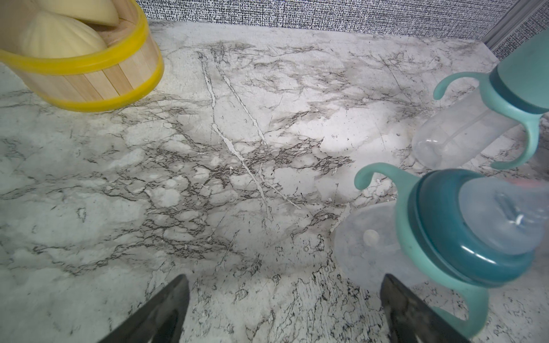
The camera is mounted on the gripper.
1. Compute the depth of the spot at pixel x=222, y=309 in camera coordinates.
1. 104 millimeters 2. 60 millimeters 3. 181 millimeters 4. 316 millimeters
3. 181 millimeters
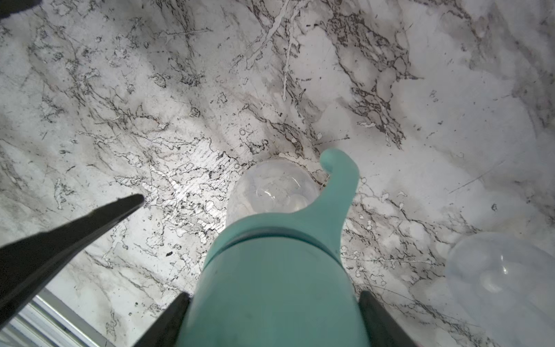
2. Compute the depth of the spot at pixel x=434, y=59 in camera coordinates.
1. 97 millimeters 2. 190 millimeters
2. 190 millimeters
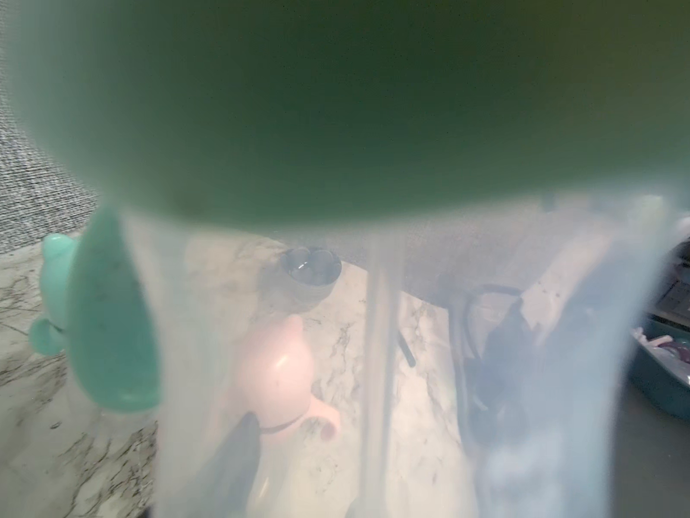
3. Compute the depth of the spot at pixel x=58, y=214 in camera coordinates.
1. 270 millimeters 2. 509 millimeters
2. 509 millimeters
